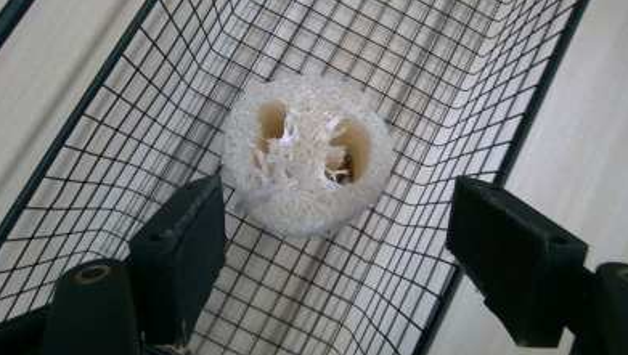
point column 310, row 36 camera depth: 8.3 inches
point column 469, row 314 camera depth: 8.1 inches
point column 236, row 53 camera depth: 8.0 inches
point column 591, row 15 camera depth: 9.1 inches
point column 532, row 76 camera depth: 8.8 inches
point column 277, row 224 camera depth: 4.6 inches
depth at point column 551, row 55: 5.4 inches
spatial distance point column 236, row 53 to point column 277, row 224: 5.1 inches
